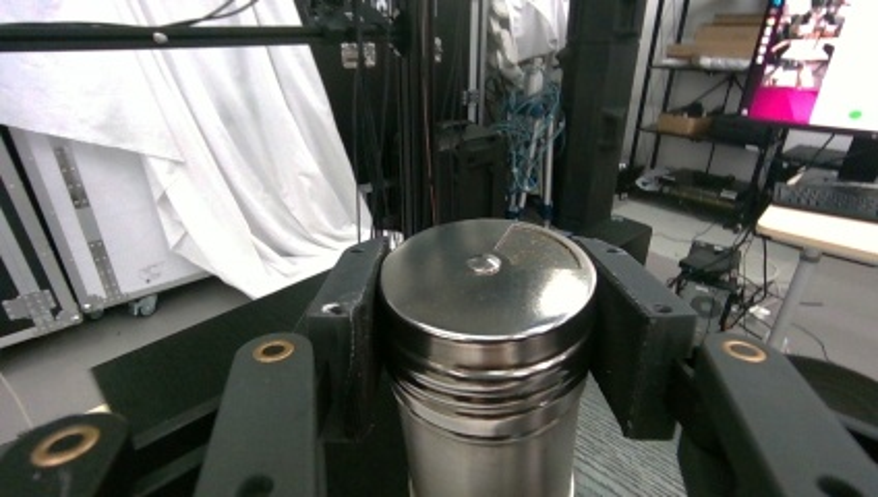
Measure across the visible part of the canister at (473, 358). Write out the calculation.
Physical size ≈ 3.5 cm
Edge pixels: (388, 358), (587, 358)
Size in pixels = 587 - 388 = 199 px
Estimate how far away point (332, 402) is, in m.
0.07
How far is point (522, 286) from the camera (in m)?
0.08
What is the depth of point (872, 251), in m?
0.90
